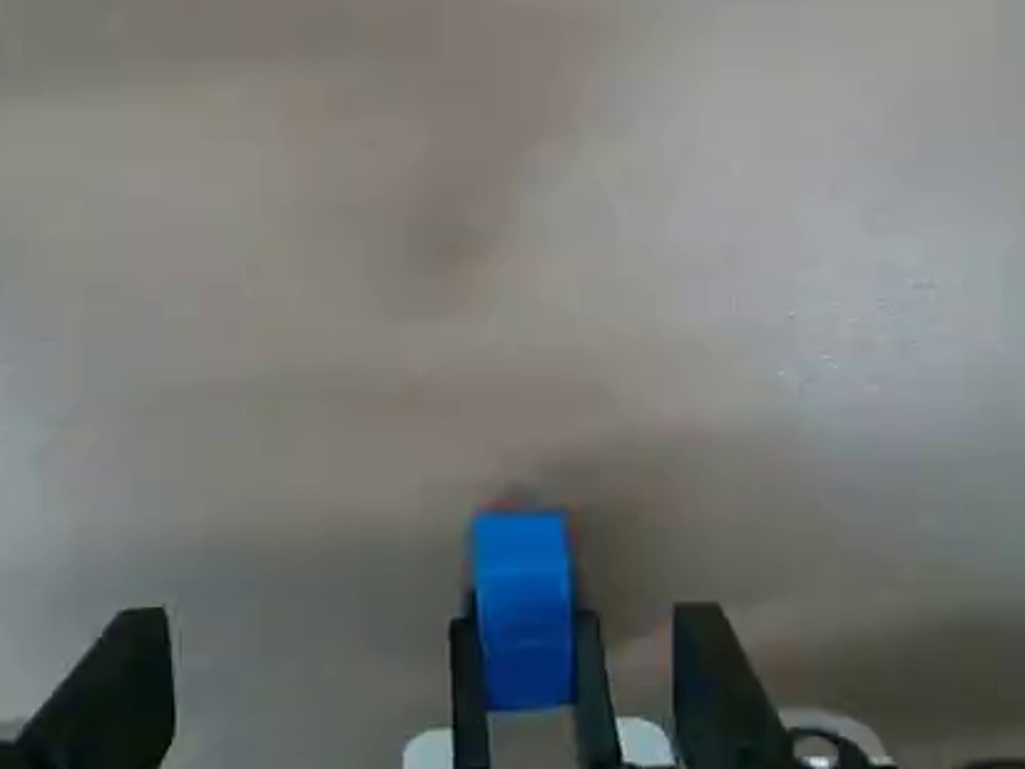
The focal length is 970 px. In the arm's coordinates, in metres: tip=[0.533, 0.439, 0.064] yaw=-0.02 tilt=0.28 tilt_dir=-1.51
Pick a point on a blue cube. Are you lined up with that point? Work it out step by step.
Blue cube: at (526, 581)
Going straight down, the gripper lands at: (438, 433)
Offset right in the image: about 0.017 m
Offset up in the image: about -0.015 m
Image right, in the arm's axes = (cos(yaw), sin(yaw)) = (cos(-0.02), sin(-0.02)) = (1.000, -0.020)
Image up, in the arm's axes = (-sin(yaw), cos(yaw)) = (0.020, 1.000)
Move = offset right * image right + offset up * image up = 0.017 * (1.000, -0.020) + (-0.015) * (0.020, 1.000) = (0.017, -0.015) m
Goal = tip + move = (0.533, 0.439) + (0.017, -0.015) = (0.550, 0.424) m
Distance to move = sqrt(0.017^2 + (-0.015)^2) = 0.023 m
Lined up (within 0.02 m)? 0.023 >= 0.02, so no
